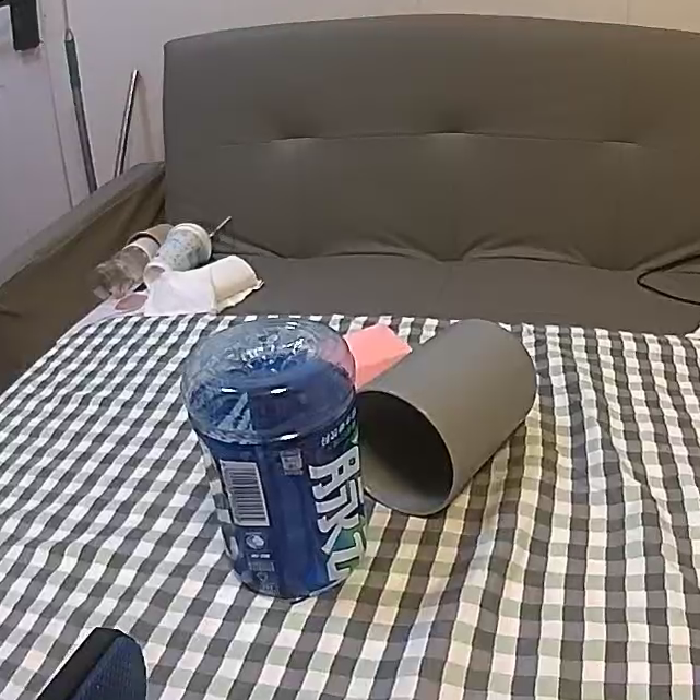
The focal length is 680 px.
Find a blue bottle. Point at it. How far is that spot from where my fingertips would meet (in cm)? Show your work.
Where the fingertips would meet: pixel (434, 628), depth ≈ 12.9 cm
Blue bottle: pixel (280, 459), depth ≈ 25.0 cm
Forward = object depth − fingertip depth = 25.0 − 12.9 = 12.1 cm
Right of the fingertips ≈ -5.7 cm
Down from the fingertips ≈ -3.0 cm
Total distance = √(forward² + right² + down²) = √(12.1² + (-5.7)² + (-3.0)²) = 13.7 cm
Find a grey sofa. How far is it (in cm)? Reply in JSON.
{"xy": [472, 190], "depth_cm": 113.7}
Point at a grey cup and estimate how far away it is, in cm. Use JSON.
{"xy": [446, 414], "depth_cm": 31.0}
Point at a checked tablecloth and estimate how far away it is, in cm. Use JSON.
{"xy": [537, 616], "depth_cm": 28.7}
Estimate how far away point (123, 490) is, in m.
0.358
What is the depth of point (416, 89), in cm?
107.5
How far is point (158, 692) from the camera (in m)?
0.250
